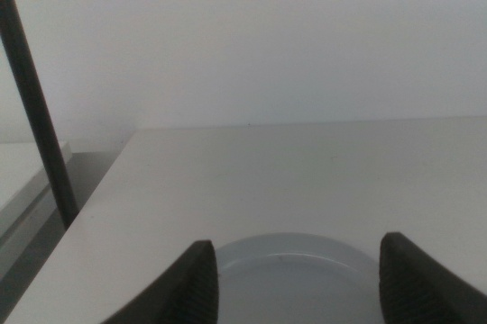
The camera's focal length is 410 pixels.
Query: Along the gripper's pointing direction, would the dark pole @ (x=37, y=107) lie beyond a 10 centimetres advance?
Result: Yes
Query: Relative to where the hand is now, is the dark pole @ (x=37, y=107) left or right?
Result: Looks like left.
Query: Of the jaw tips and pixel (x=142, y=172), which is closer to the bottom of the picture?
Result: The jaw tips are nearer the bottom of the picture than pixel (x=142, y=172).
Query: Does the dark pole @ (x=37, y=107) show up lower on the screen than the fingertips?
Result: No.
